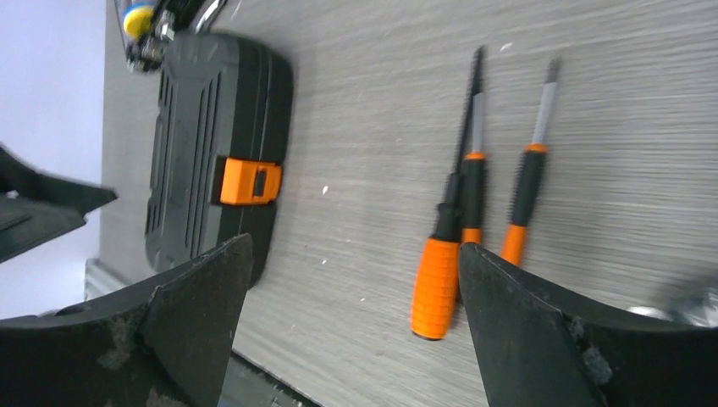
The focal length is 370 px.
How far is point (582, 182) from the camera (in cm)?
19.3
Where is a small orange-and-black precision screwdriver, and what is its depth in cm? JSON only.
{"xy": [437, 273], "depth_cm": 22.3}
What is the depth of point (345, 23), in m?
0.294
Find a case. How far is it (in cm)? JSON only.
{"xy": [228, 82], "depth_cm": 29.5}
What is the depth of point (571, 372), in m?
0.070
